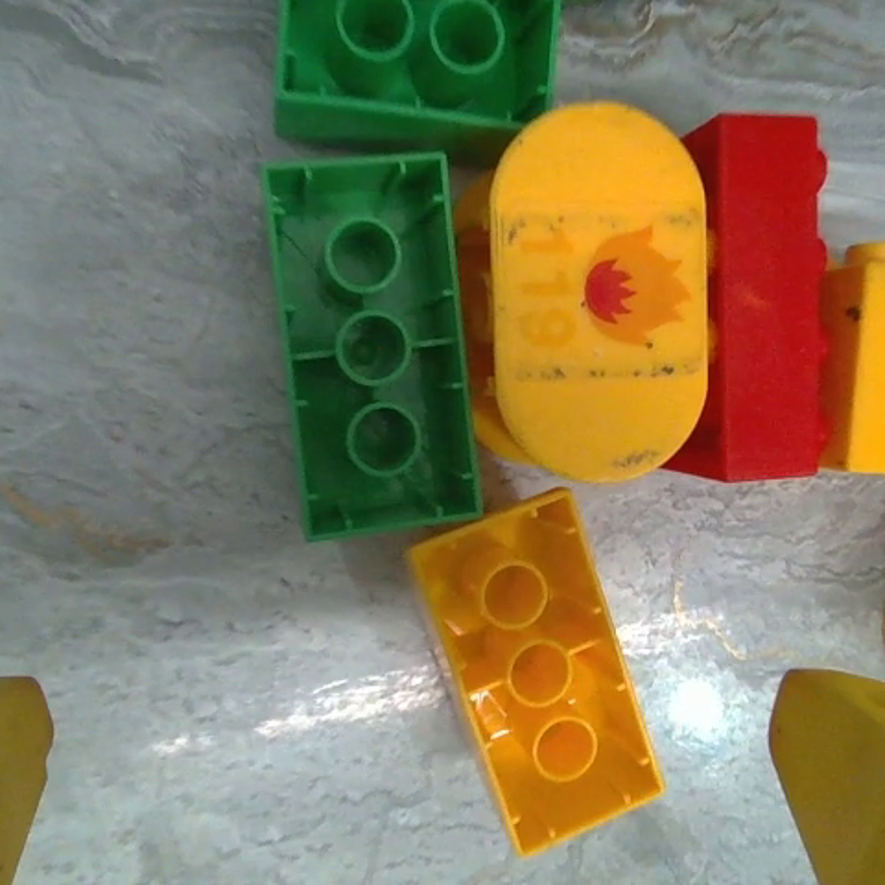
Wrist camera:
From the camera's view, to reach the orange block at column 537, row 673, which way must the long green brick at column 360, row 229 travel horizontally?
right
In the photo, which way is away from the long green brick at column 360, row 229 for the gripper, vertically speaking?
down
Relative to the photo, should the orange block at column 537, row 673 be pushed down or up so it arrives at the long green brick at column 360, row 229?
up
